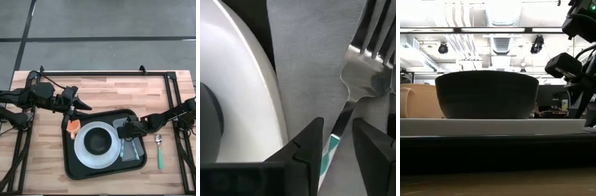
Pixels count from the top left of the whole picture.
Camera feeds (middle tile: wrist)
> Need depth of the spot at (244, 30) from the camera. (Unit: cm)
Approximately 12.2 centimetres.
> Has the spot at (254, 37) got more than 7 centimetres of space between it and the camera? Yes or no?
yes
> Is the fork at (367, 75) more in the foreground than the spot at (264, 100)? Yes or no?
yes
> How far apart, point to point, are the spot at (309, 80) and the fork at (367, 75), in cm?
3.7 centimetres or so.
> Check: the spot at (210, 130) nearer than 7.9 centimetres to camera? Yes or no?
no
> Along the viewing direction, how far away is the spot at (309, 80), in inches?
It's about 4.5 inches away.
